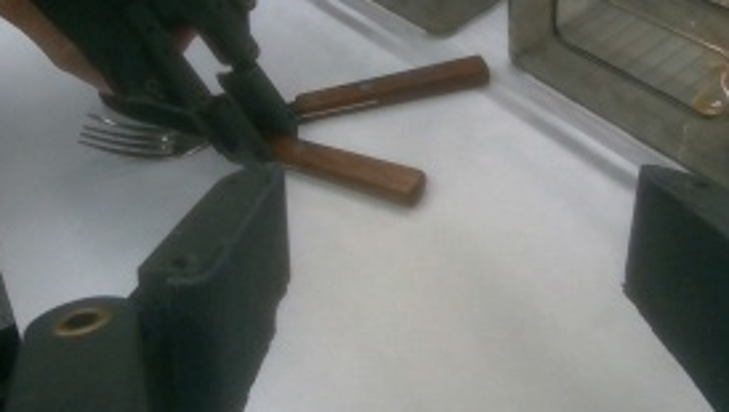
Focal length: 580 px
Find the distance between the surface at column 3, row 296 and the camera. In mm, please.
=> 1101 mm
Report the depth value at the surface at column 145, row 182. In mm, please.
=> 287 mm
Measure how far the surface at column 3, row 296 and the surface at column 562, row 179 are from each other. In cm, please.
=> 114.3 cm
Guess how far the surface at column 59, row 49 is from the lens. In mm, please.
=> 224 mm
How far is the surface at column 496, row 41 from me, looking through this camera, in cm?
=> 30.6 cm
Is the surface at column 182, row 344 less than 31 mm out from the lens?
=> no
